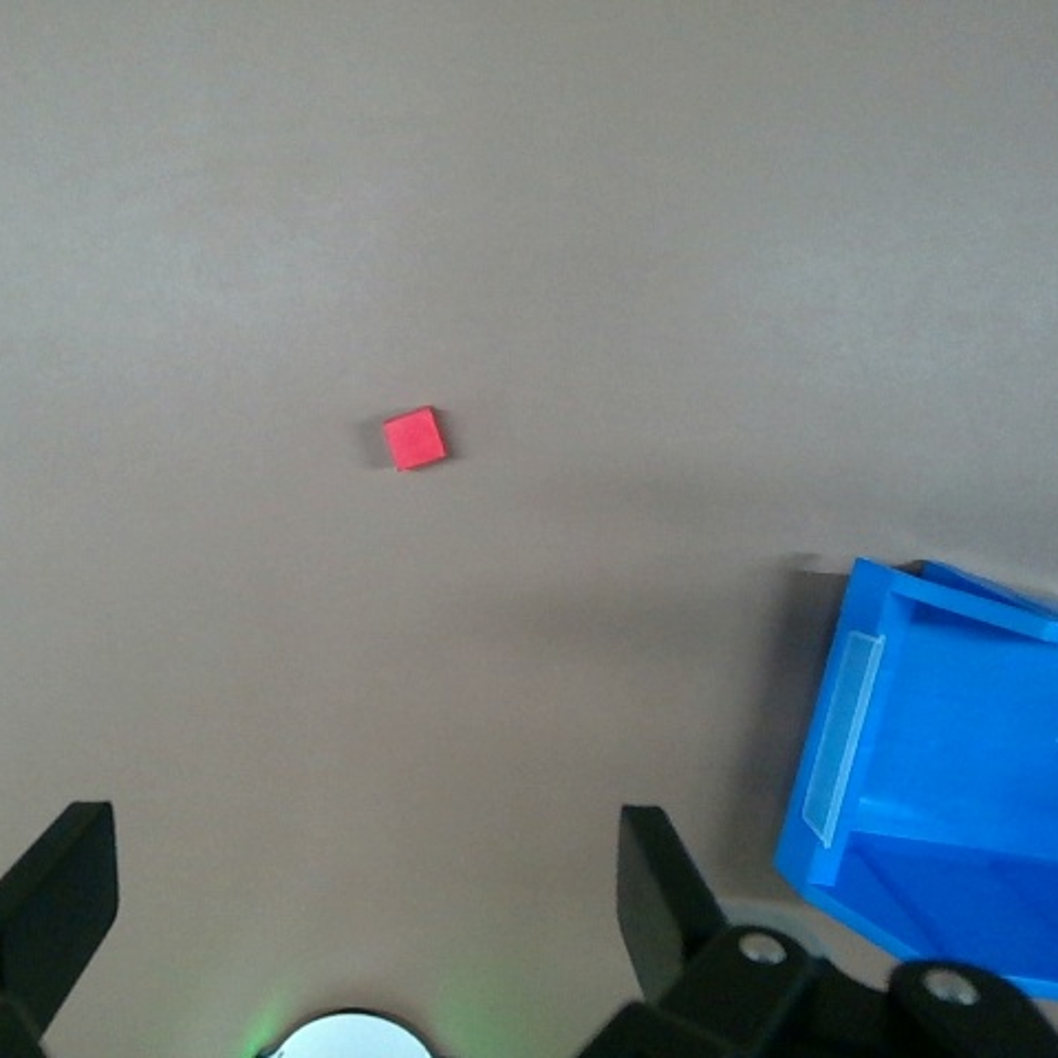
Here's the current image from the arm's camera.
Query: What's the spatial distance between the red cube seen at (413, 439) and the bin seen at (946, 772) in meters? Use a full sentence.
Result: The estimated distance from the bin to the red cube is 0.484 m.
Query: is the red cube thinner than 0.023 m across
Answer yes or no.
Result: No
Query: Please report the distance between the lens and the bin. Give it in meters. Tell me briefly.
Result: The camera depth at the bin is 0.652 m.
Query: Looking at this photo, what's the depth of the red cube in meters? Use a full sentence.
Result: In camera coordinates, the red cube has a depth of 0.585 m.
